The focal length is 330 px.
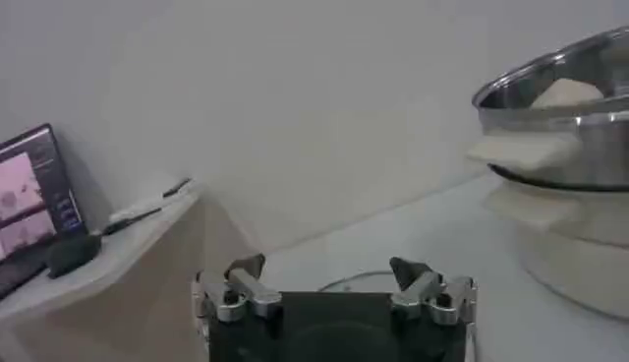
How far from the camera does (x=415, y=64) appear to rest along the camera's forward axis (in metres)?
0.613

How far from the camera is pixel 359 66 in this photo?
0.616 meters

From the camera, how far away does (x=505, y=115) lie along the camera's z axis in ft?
0.960

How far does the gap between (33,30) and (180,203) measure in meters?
0.431

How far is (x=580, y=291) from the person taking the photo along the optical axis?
31.8 centimetres

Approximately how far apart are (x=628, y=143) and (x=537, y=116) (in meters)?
0.059

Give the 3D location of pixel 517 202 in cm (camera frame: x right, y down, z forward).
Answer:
(19.9, 2.0, 31.2)

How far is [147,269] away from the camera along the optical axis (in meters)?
0.754

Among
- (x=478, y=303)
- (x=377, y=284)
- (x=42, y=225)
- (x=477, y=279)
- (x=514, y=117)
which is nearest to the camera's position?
(x=514, y=117)

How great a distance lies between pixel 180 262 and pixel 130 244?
11.62 inches

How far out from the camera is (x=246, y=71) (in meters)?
0.622

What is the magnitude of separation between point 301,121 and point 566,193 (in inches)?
18.31

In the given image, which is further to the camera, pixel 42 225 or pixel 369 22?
pixel 42 225

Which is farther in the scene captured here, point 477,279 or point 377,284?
point 377,284

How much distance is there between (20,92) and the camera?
641 millimetres

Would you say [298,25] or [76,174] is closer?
[298,25]

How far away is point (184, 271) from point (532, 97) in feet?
2.459

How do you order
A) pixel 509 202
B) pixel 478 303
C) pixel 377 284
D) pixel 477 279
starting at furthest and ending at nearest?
pixel 377 284
pixel 477 279
pixel 478 303
pixel 509 202

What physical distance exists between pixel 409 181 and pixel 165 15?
573 millimetres

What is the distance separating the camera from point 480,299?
1.288ft

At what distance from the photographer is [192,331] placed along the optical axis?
806 millimetres

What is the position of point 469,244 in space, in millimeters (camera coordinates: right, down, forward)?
(238, 96, 490)

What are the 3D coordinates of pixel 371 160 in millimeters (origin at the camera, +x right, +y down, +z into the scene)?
(123, -42, 671)
